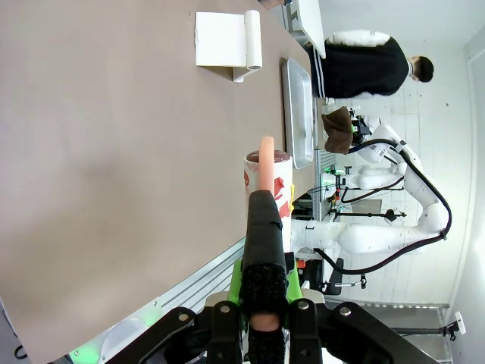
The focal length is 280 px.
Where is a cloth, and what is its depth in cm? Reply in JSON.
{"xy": [337, 123], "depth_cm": 86.6}
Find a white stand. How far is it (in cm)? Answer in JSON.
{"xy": [228, 38], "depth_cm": 42.1}
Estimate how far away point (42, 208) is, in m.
0.21
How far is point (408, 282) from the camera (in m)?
3.62
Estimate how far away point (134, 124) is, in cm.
31.7
